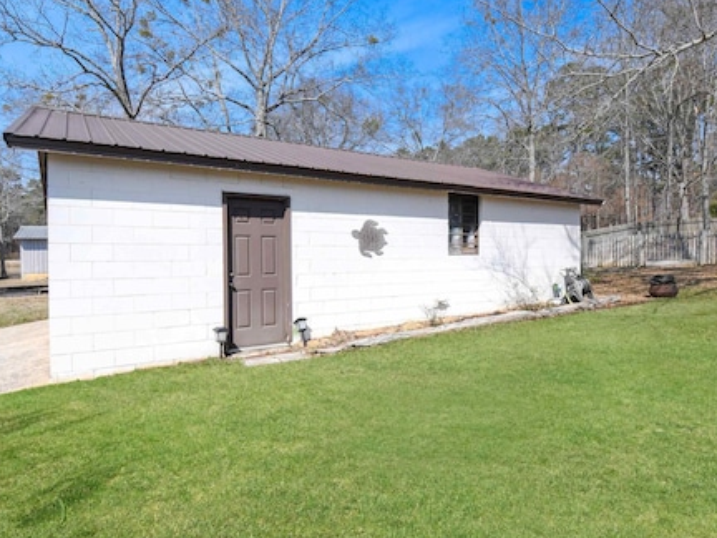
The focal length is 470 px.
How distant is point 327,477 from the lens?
2.82 metres

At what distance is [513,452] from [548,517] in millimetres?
752

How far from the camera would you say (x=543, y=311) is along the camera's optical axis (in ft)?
28.5

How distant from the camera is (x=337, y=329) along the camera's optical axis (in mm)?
7265

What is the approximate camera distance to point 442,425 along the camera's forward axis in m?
3.54

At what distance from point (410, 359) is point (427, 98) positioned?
19.8 meters

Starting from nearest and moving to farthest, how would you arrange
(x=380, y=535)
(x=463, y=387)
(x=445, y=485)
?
(x=380, y=535) → (x=445, y=485) → (x=463, y=387)

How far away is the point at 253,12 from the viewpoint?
17.1 meters

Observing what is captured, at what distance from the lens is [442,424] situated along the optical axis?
141 inches

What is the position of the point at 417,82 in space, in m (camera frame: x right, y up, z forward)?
(2.93, 9.03, 22.07)

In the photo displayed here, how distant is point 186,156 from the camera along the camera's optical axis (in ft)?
18.9

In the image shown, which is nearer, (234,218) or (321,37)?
(234,218)

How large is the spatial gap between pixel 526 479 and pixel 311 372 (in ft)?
10.1

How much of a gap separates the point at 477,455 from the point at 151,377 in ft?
12.4

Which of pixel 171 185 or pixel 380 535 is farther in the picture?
pixel 171 185

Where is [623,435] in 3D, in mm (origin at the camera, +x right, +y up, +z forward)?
(1867, -1169, 3135)

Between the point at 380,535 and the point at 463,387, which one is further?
the point at 463,387

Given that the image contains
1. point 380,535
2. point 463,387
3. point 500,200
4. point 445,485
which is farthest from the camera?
point 500,200

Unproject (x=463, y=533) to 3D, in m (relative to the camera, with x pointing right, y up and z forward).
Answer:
(0.50, -1.23, 2.16)

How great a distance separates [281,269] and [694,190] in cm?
2063

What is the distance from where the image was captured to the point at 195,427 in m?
3.75

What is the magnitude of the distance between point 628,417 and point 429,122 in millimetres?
21443

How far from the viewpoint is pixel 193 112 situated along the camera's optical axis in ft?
57.7
